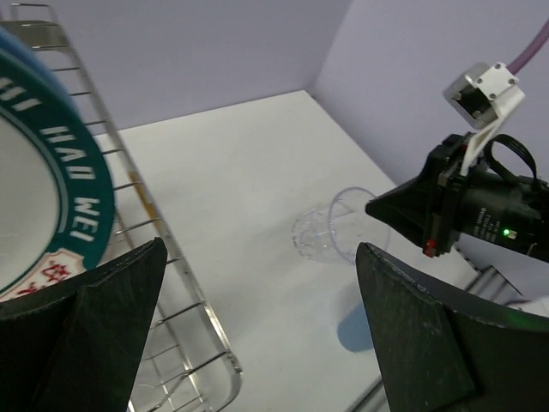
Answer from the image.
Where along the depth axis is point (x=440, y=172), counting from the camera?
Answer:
Approximately 27.7 cm.
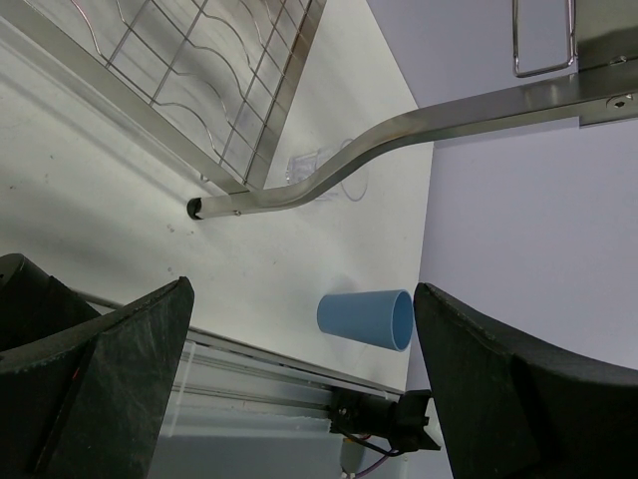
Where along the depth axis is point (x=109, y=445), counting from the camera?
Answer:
Approximately 9.2 cm.
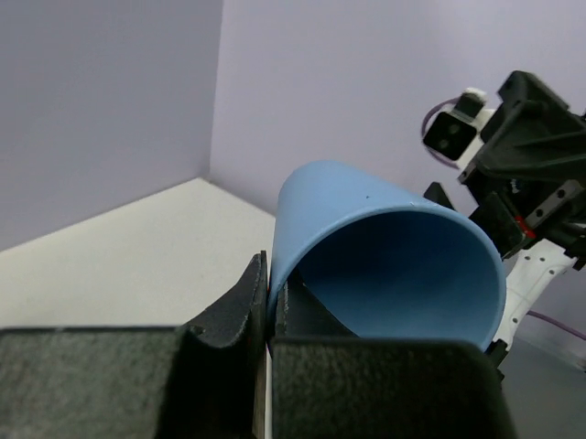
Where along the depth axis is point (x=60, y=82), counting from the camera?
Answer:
Approximately 61.3 cm.
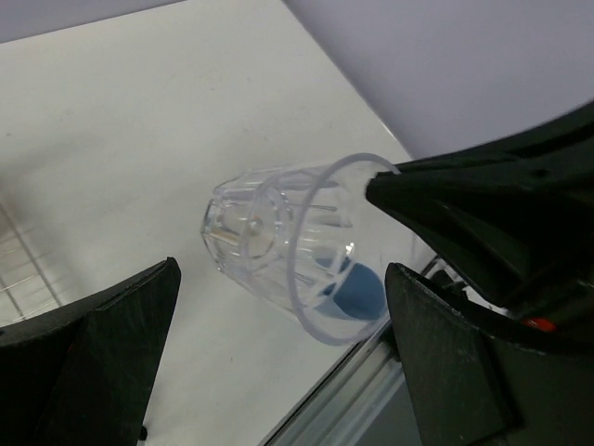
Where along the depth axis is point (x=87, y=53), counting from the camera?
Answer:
Approximately 59.8 cm.
